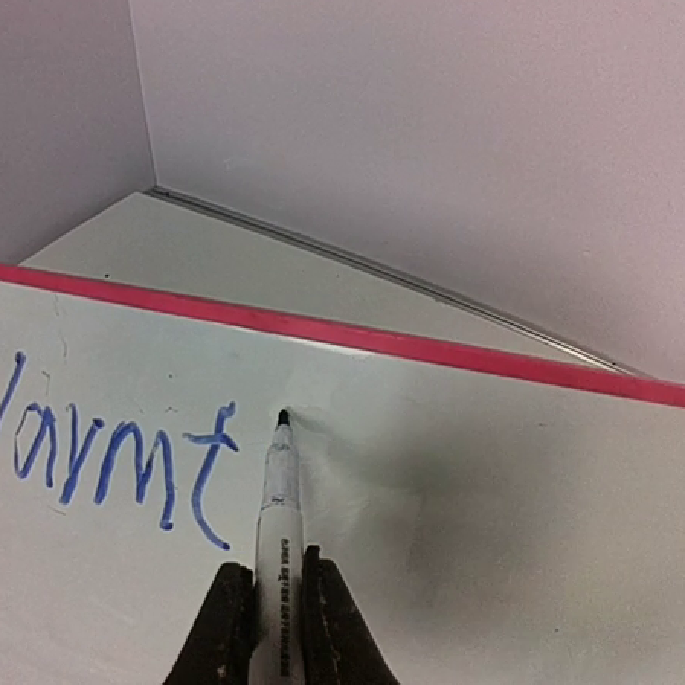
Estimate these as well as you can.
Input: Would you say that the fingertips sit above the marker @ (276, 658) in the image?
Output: Yes.
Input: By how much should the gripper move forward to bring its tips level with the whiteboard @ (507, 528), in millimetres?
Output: 29 mm.
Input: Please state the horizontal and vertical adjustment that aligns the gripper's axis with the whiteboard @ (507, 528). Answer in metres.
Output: You'd move 0.064 m to the right and 0.023 m down.
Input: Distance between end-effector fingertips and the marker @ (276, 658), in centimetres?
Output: It's 2.3 cm.
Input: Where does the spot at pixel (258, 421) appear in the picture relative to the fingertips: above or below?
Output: The spot at pixel (258, 421) appears above the fingertips in the picture.
